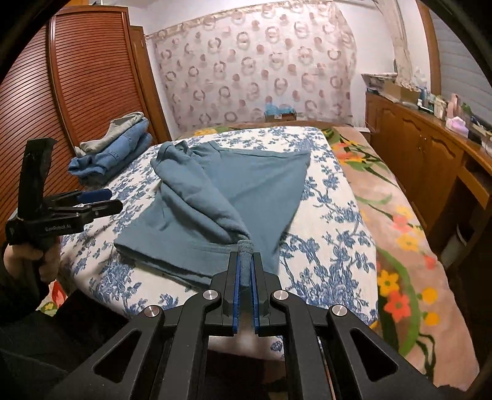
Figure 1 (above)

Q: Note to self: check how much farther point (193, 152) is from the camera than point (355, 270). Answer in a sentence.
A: The depth gap between point (355, 270) and the farther point (193, 152) is 8.6 inches.
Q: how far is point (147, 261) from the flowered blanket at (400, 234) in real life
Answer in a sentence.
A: Taking depth into account, the flowered blanket at (400, 234) and point (147, 261) are 25.2 inches apart.
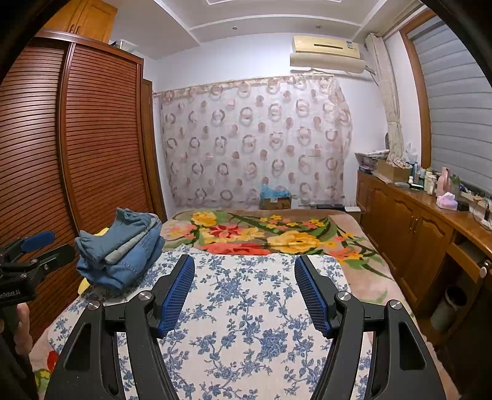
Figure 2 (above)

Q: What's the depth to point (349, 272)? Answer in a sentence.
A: The camera sees point (349, 272) at a depth of 29.0 inches.
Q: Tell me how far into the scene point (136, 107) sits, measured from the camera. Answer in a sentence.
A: From the viewpoint of this photo, point (136, 107) is 42.3 inches away.
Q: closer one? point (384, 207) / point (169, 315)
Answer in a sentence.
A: Of point (384, 207) and point (169, 315), the shallower in depth is point (169, 315).
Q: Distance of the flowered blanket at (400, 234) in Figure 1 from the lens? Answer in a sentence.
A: Measured from the camera, the flowered blanket at (400, 234) in Figure 1 is 17.5 inches away.
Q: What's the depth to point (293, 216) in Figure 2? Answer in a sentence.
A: The estimated depth of point (293, 216) in Figure 2 from the camera is 56.3 inches.
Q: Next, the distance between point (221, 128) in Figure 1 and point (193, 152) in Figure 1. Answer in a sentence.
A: Taking depth into account, point (221, 128) in Figure 1 and point (193, 152) in Figure 1 are 46.2 inches apart.
